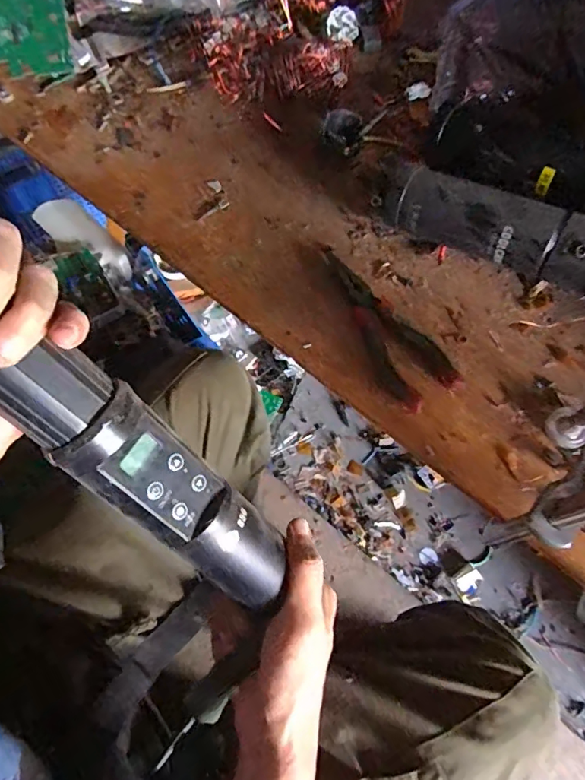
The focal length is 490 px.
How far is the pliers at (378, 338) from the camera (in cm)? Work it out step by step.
Opposite edges: (324, 256), (461, 381)
Physical span parallel to the image plane ≈ 14.8 cm
Apparent span = √((461 − 324)² + (381 − 256)²) = 185 px
Distance from the camera = focal length × physical span ÷ apparent span = 490 × 14.8 ÷ 185 = 39.2 cm
